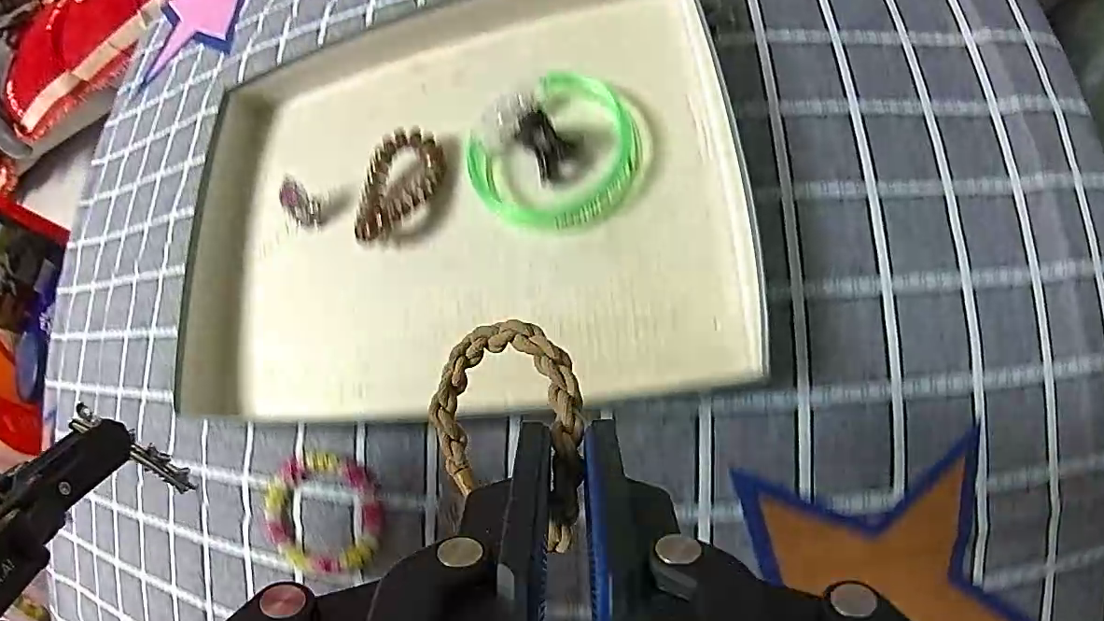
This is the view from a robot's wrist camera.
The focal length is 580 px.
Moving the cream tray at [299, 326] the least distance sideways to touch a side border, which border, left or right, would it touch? Left
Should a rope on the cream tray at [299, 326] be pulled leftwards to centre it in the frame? No
